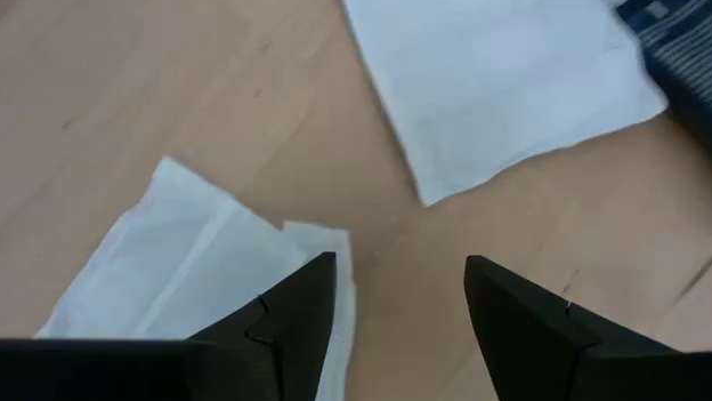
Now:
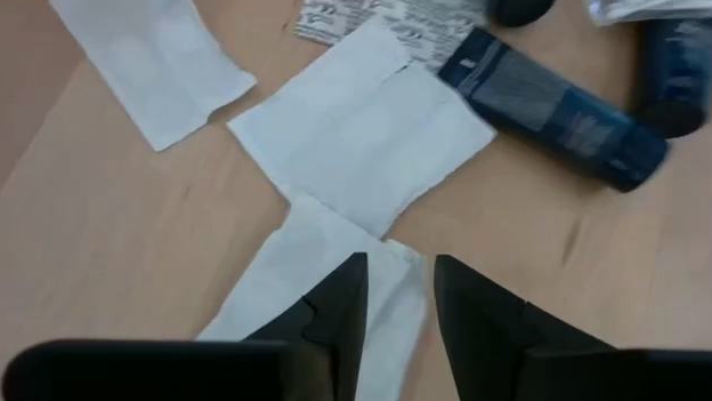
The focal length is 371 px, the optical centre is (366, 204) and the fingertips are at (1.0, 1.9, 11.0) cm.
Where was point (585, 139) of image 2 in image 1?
out of view
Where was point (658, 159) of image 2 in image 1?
out of view
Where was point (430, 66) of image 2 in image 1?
out of view
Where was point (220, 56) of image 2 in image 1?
out of view
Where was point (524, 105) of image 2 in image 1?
out of view
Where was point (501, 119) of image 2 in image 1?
[680, 90]
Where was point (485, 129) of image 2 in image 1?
[654, 98]
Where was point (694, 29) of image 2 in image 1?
out of view
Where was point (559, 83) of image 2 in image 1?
out of view
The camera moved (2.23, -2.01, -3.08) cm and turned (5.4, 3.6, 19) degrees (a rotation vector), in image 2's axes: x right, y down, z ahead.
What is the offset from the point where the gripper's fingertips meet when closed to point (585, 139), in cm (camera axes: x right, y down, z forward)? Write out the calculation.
Same point in image 1: out of view, so can't triangulate
Estimated depth ≈ 15.7 cm
Right of the camera = (x − centre x) × depth / focal length = (585 − 366) × 15.7 / 371 = 9.3 cm
Down from the camera = (y − centre y) × depth / focal length = (139 − 204) × 15.7 / 371 = -2.8 cm
Offset = (right, down, depth) − fingertips = (9.3, -2.8, 15.7) − (1.0, 1.9, 11.0) = (8.3, -4.7, 4.7) cm
Between the fingers? no
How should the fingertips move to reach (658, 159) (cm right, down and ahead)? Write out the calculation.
Same point in image 1: out of view, so can't triangulate
Estimated depth ≈ 15.3 cm
Right of the camera ≈ 12.3 cm
Down from the camera ≈ -1.9 cm
Offset = (right, down, depth) − fingertips = (12.3, -1.9, 15.3) − (1.0, 1.9, 11.0) = (11.3, -3.8, 4.3) cm
Between the fingers? no
